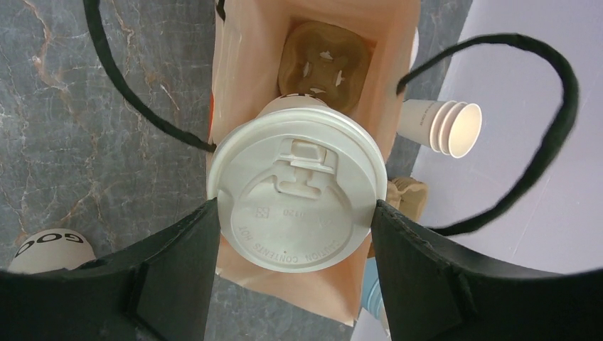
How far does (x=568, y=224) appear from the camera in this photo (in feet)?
1.691

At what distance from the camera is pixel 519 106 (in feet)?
1.895

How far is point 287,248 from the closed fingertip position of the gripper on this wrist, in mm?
22

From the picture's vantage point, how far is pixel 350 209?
0.143 m

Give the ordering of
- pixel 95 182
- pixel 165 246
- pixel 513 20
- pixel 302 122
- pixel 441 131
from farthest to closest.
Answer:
pixel 513 20
pixel 441 131
pixel 95 182
pixel 302 122
pixel 165 246

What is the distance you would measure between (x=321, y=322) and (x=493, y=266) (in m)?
0.703

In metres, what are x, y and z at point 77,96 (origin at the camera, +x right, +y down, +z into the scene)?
(-0.218, -0.074, 0.298)

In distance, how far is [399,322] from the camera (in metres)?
0.106

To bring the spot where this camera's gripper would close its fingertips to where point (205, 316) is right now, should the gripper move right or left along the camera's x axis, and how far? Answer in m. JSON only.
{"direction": "left", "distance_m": 0.035}

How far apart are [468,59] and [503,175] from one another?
256 millimetres

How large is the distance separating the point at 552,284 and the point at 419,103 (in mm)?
534

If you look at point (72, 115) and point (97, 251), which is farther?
point (97, 251)

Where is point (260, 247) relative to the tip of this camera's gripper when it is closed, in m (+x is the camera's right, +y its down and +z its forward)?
(-0.018, 0.021, 0.003)

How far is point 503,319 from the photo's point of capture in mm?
56

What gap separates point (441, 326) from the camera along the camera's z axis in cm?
7.5

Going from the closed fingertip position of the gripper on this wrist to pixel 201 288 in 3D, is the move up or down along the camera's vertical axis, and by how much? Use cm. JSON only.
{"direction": "down", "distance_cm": 2.7}

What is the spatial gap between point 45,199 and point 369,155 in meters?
0.342

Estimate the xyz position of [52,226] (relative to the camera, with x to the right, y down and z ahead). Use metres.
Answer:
(-0.262, 0.059, 0.323)

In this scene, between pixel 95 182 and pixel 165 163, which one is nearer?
pixel 95 182

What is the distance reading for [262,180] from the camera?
0.454 feet

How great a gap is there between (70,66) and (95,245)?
19.8 centimetres

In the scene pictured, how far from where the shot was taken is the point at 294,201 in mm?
144

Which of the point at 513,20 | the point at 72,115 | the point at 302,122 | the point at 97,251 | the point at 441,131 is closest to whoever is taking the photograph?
the point at 302,122

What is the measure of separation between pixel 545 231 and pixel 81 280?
0.683 metres

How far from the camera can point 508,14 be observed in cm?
59.8

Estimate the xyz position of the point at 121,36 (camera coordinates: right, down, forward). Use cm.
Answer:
(-17.8, -13.4, 30.3)

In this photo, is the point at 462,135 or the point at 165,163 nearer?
the point at 165,163
